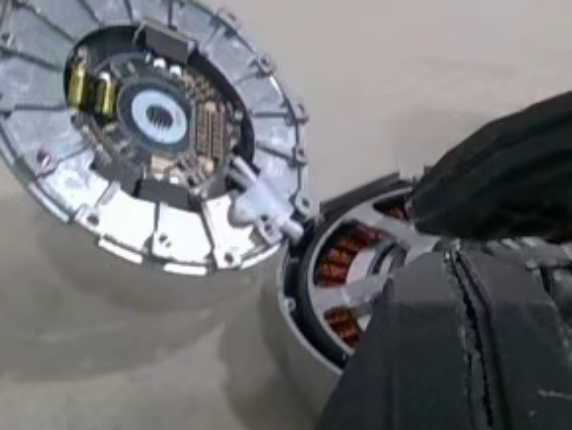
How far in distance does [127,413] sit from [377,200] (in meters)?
0.087

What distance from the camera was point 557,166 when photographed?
6.69 inches

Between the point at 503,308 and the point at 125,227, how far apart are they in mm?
119

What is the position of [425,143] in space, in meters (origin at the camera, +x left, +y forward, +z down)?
(-0.051, 0.281, -0.027)

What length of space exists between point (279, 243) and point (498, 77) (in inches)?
6.07

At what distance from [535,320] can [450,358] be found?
1.1cm

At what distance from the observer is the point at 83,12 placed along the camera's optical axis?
20.5cm

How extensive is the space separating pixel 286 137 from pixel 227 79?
23 millimetres

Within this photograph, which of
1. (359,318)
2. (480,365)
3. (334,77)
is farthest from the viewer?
(334,77)

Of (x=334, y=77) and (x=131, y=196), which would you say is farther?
(x=334, y=77)

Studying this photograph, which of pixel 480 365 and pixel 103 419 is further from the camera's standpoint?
pixel 103 419

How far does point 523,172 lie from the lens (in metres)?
0.173

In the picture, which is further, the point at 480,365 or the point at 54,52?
the point at 54,52

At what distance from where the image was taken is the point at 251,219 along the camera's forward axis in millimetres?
202

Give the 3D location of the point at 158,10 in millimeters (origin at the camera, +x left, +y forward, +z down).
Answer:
(35, 221, -57)

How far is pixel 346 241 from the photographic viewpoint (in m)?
0.212

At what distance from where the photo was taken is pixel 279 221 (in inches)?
8.11

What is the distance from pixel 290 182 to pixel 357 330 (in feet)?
0.168

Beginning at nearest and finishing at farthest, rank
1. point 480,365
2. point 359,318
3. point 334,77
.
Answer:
point 480,365 → point 359,318 → point 334,77

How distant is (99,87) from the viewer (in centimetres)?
20.0

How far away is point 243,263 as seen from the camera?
19.5 cm

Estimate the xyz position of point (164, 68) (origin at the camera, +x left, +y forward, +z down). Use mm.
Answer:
(33, 217, -40)

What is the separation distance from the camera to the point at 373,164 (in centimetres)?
27.2
